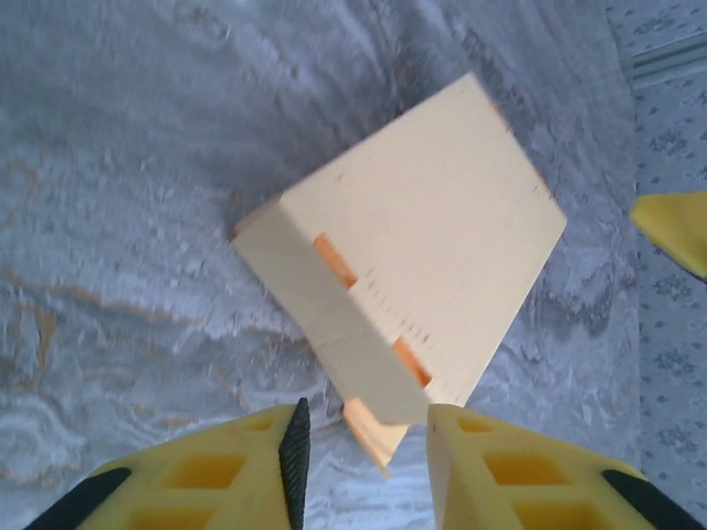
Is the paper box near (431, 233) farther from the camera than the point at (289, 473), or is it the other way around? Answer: The paper box near (431, 233)
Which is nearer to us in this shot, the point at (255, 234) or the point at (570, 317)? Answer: The point at (255, 234)
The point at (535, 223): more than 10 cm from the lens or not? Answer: Yes
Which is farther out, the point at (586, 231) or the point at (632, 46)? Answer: The point at (632, 46)
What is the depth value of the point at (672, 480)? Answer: 64.0 cm
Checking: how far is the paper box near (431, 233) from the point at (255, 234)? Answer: 6.9 cm
